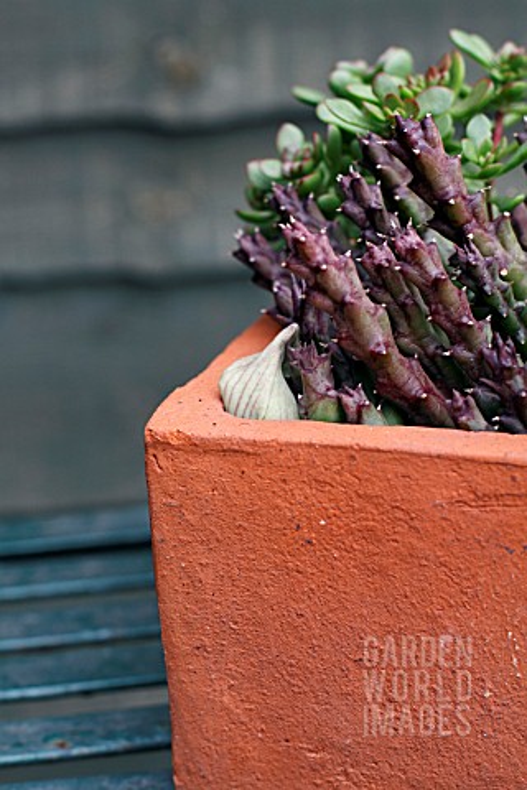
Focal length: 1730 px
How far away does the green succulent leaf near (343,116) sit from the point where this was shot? 0.561m
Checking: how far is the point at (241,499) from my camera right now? 0.492m
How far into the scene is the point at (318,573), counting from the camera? 0.495m
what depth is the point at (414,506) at 0.483m
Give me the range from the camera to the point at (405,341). 0.528m
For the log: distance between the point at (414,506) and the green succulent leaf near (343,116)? 0.146m
